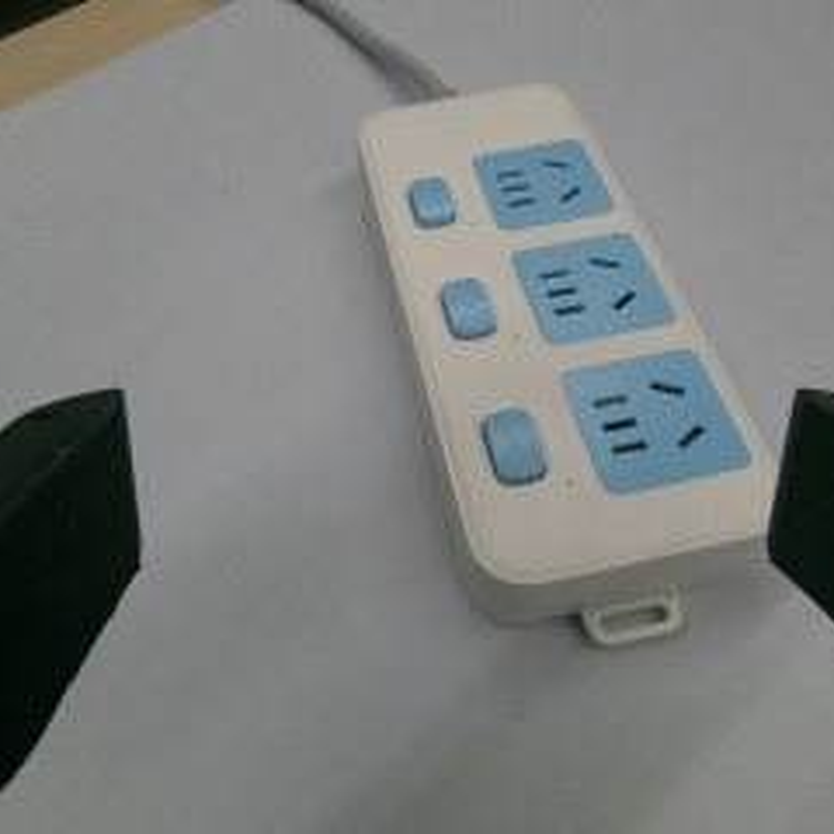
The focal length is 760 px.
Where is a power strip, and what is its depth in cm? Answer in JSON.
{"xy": [602, 453], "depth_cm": 16.8}
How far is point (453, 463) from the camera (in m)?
0.171
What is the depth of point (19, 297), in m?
0.248
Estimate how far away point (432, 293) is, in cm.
19.8
